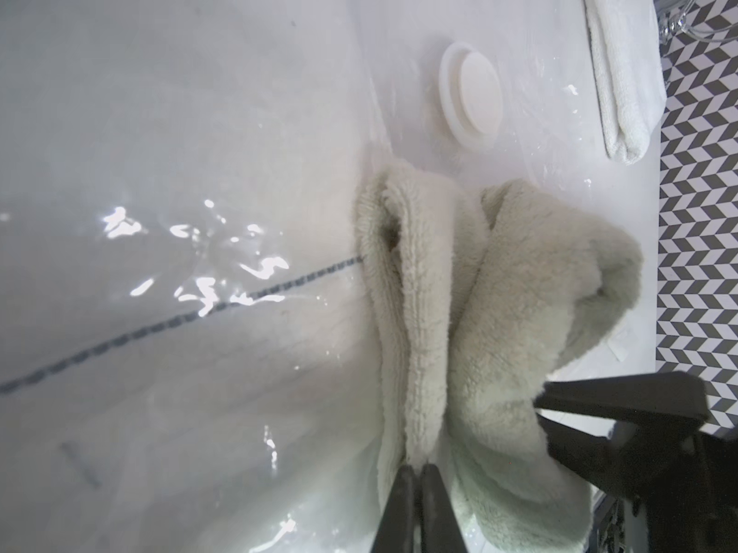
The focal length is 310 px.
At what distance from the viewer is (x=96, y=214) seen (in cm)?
7.9

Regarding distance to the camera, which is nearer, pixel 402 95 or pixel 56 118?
pixel 56 118

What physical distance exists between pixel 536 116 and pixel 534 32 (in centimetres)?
5.9

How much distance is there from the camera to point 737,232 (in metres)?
0.461

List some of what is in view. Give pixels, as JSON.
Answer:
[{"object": "fluffy pale folded towel", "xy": [497, 306]}]

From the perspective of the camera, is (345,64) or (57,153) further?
(345,64)

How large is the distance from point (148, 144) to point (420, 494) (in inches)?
4.21

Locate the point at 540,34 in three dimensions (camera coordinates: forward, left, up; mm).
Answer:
(245, -138, 182)

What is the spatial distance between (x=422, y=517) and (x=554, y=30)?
349mm

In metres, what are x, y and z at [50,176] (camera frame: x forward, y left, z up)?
(0.074, 0.071, 0.021)

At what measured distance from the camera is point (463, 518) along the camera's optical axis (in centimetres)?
13.4

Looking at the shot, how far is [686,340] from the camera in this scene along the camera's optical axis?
51.0 cm

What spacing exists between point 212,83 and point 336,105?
40 millimetres

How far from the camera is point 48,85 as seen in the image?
7.4cm

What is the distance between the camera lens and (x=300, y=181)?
101mm

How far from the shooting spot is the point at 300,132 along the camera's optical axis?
4.02 inches

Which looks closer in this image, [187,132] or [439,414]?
[187,132]

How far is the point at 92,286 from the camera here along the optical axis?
79 millimetres
